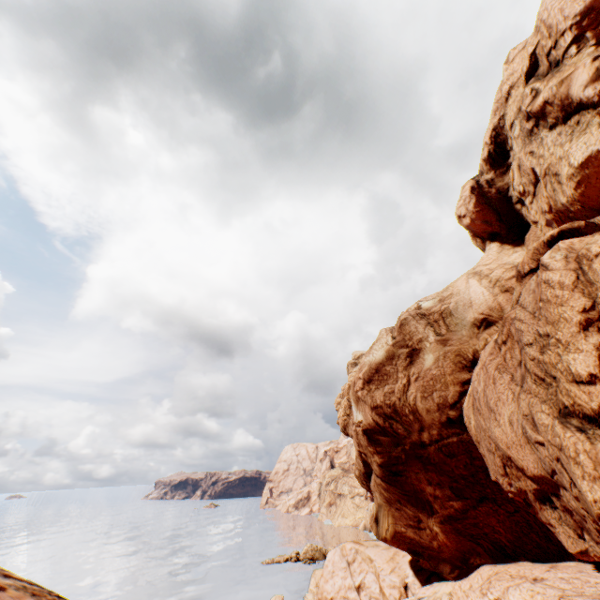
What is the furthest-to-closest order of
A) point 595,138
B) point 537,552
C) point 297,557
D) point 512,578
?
point 297,557 → point 537,552 → point 512,578 → point 595,138

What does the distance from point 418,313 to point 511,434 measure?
905cm

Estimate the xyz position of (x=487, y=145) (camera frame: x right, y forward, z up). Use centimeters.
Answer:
(1076, 1727, 888)

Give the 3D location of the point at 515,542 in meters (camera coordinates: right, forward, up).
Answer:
(11.56, 16.12, -13.03)

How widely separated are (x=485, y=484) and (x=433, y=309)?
32.0 feet

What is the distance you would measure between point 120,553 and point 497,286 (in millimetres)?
101033

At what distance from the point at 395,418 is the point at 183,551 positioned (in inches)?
3280

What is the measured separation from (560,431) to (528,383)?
239cm

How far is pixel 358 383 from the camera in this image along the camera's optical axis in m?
20.4

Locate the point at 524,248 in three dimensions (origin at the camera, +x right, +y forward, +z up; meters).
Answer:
(11.92, 15.93, 2.71)

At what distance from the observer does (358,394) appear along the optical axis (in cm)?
2030

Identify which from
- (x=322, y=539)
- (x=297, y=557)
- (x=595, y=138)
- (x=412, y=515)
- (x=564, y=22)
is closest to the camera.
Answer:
(x=595, y=138)

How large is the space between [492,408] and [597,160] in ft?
29.7

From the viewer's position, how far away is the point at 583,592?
11047 mm

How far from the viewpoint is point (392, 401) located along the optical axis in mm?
18438

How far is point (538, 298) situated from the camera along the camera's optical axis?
8875mm

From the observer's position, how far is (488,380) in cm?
1196

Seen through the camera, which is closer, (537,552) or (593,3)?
(593,3)

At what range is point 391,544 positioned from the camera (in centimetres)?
2103

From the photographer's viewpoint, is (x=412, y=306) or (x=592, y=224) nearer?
(x=592, y=224)

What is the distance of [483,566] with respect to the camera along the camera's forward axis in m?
16.4

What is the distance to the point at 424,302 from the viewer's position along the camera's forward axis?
18641 mm

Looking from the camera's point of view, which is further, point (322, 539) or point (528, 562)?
point (322, 539)
